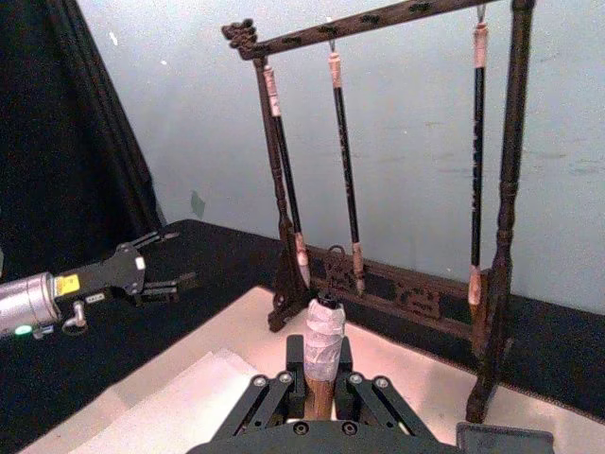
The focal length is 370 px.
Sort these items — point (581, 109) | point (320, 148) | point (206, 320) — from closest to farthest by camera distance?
point (581, 109) < point (206, 320) < point (320, 148)

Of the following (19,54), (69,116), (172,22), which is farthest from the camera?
(69,116)

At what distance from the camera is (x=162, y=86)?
2.673ft

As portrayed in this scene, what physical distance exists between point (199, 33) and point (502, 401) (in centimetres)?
71.1

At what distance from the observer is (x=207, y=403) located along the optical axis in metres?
0.403

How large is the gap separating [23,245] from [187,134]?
0.477 metres

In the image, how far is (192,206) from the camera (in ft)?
3.145

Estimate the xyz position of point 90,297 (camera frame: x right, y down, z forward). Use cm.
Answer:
(-23.6, 7.9, 41.4)

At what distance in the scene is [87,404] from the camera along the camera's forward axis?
435 mm

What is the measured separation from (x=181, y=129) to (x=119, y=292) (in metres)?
0.516

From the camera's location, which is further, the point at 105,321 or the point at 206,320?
the point at 105,321

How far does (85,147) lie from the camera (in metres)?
0.946

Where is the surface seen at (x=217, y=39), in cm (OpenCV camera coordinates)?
(-14.4, -32.8, 64.5)

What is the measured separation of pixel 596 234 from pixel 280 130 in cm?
35.7

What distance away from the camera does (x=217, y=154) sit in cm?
79.0

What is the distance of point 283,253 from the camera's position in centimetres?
48.1

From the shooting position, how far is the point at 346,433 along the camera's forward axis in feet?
0.317

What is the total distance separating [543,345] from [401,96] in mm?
331

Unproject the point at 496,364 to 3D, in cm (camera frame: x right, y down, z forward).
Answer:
(18.1, 12.7, 34.0)

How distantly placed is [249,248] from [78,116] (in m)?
0.582

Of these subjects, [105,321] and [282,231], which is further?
[105,321]

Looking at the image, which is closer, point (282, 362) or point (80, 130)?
point (282, 362)

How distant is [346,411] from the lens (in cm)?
13.3
